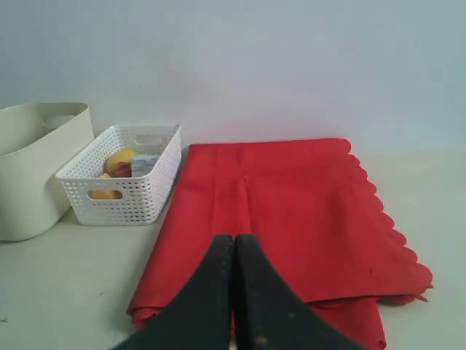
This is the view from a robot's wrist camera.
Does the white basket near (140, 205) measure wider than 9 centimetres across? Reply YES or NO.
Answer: YES
